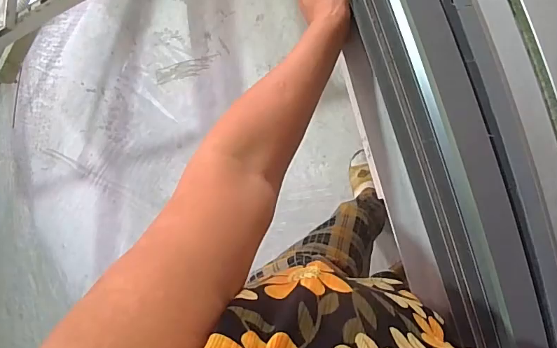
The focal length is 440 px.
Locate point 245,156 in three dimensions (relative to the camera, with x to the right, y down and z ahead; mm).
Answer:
(-27, -14, 355)

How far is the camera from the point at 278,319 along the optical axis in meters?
0.256

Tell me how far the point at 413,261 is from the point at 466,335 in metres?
0.113

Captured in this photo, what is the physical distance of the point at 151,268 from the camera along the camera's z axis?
0.773 ft

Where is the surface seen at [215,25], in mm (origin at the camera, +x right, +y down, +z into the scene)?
(-229, -499, 1419)

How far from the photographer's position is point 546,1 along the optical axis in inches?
16.69

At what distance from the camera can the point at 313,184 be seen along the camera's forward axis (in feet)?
4.348

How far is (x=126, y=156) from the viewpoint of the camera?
4.789 feet

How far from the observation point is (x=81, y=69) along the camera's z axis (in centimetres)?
151.1

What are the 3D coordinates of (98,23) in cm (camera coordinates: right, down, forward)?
(-71.4, -53.6, 149.6)

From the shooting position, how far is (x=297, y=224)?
4.348 ft

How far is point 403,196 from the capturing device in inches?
18.67

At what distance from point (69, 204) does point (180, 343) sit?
1.515 meters

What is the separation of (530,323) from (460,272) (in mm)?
103

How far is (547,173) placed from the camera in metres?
0.430
